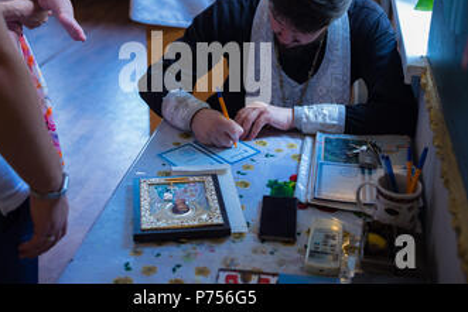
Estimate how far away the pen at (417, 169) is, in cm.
109.2
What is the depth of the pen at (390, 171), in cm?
110.9
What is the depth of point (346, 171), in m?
1.289
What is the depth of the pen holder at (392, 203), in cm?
104.9
